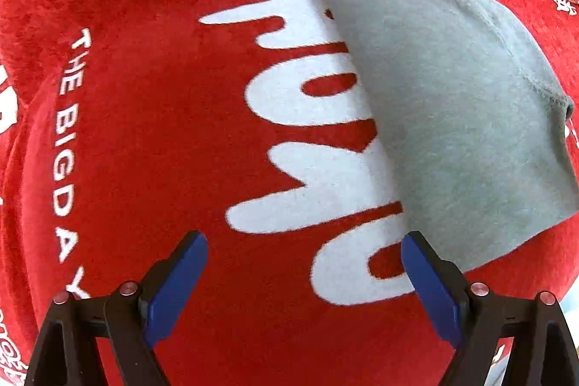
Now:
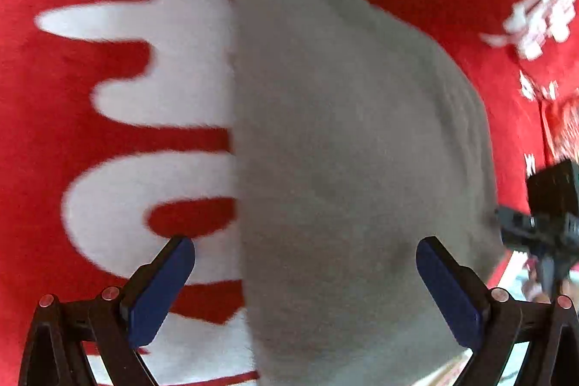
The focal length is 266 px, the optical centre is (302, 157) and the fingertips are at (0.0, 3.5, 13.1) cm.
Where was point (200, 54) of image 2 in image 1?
[309, 15]
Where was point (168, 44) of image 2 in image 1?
[287, 14]
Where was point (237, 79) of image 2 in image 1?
[336, 23]
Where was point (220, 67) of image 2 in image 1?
[323, 18]
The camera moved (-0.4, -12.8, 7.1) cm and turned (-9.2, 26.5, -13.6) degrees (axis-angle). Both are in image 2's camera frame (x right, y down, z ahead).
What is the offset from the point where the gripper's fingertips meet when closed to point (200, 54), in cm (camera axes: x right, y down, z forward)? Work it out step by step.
Same point in image 1: (309, 15)
Lens distortion: too large to triangulate
Depth by eye ≈ 12.7 cm
Right of the camera ≈ -5.4 cm
Down from the camera ≈ -5.5 cm
From the fingertips = (right, down, depth) - fingertips = (-5.4, -5.5, 12.7) - (0.0, 3.5, 13.1) = (-5.4, -9.0, -0.4) cm
If I closed now, would that point be between the fingertips? no
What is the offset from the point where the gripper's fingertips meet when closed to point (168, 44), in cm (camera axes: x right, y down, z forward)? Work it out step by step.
Same point in image 1: (287, 14)
Lens distortion: too large to triangulate
Depth by eye ≈ 11.7 cm
Right of the camera ≈ -7.0 cm
Down from the camera ≈ -5.9 cm
From the fingertips = (right, down, depth) - fingertips = (-7.0, -5.9, 11.7) - (0.0, 3.5, 13.1) = (-7.0, -9.4, -1.4) cm
If I closed now, would that point be between the fingertips? no
